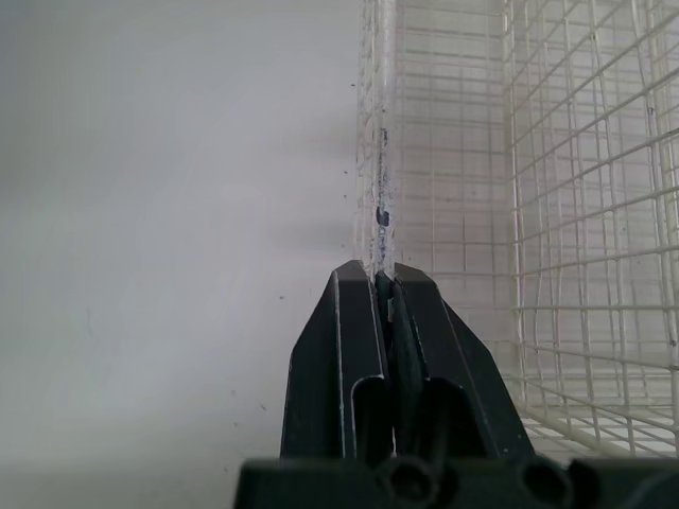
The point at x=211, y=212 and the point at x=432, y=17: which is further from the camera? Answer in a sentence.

The point at x=432, y=17 is farther.

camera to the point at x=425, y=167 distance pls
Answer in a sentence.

The point at x=425, y=167 sits about 205mm away.

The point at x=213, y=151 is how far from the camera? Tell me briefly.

Approximately 194mm.

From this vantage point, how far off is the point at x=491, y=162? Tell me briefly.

Maybe 208mm.

